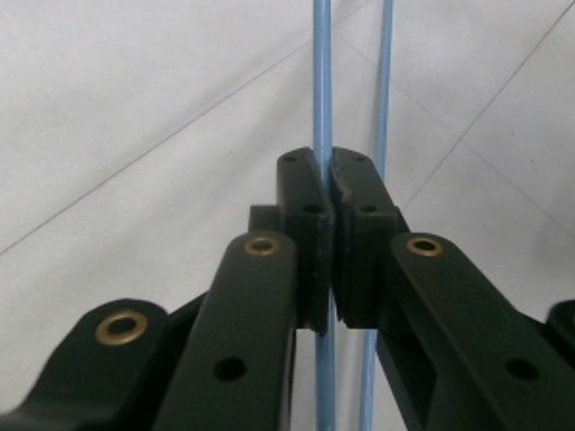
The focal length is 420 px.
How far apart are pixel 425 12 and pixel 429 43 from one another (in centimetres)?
2.7

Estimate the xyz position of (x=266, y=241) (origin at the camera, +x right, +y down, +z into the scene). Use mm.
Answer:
(-4, 5, 83)

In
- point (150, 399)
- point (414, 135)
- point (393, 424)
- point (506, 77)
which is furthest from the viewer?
point (506, 77)

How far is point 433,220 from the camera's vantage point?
19.2cm

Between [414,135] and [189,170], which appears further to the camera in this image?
[414,135]

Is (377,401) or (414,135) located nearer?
(377,401)

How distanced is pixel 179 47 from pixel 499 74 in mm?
187

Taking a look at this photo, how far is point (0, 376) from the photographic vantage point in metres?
0.123

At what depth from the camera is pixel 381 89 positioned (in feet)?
0.719

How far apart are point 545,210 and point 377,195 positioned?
0.162 m

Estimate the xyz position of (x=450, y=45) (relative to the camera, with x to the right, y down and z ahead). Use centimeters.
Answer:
(9.9, -10.3, 25.1)

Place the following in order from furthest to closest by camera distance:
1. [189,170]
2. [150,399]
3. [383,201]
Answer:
[189,170], [383,201], [150,399]

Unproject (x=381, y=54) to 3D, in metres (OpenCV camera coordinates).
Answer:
(0.052, -0.089, 0.231)

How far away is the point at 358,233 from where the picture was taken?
8.7 centimetres

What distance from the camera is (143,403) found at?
5.4cm

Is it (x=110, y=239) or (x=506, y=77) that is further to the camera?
(x=506, y=77)

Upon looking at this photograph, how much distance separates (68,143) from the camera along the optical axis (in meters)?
0.161

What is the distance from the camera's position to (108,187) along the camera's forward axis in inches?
6.20

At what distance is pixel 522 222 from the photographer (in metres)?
0.205

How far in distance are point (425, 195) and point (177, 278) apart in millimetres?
119

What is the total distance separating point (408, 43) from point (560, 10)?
0.493ft

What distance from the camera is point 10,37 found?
0.174m

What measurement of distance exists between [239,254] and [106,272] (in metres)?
0.086
